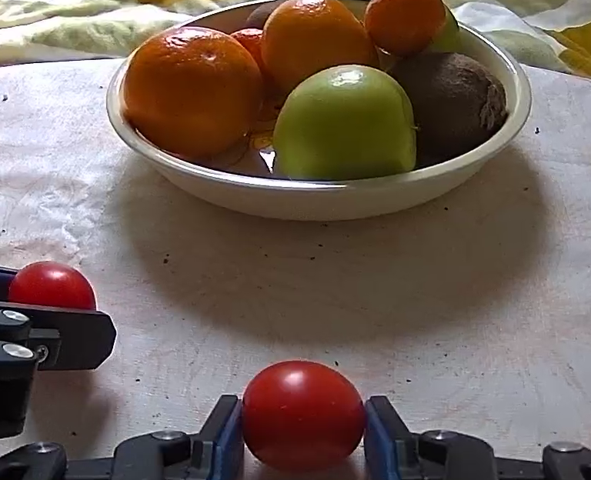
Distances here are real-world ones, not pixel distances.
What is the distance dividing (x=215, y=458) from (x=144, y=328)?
0.344 feet

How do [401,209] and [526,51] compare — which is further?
[526,51]

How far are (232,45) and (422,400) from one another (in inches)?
6.51

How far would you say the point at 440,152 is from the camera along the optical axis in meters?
0.229

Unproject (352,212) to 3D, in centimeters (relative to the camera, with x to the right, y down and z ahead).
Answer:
(2.1, -1.0, 21.0)

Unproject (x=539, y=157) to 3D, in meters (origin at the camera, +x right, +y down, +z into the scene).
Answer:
(0.121, -0.042, 0.266)

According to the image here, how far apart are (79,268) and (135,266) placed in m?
0.024

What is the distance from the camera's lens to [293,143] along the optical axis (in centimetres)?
21.1

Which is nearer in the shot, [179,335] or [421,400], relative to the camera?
[421,400]

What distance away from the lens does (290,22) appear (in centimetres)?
24.4

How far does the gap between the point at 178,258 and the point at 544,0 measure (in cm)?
91.7

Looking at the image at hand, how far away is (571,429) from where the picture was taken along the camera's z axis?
0.160 metres

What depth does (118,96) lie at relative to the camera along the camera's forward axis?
0.828 feet

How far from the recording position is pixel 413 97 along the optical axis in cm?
22.9

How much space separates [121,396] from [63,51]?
2.565 feet

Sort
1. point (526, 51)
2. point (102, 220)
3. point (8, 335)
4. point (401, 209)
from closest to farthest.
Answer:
point (8, 335) < point (401, 209) < point (102, 220) < point (526, 51)

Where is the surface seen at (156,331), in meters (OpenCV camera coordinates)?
(-0.049, 0.032, 0.197)

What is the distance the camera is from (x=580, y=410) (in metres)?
0.165

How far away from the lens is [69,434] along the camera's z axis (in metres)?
0.167

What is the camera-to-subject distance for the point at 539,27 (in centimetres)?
84.3

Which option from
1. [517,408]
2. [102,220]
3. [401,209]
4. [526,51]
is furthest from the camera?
[526,51]

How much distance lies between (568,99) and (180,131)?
0.225 meters

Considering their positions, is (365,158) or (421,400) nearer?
(421,400)
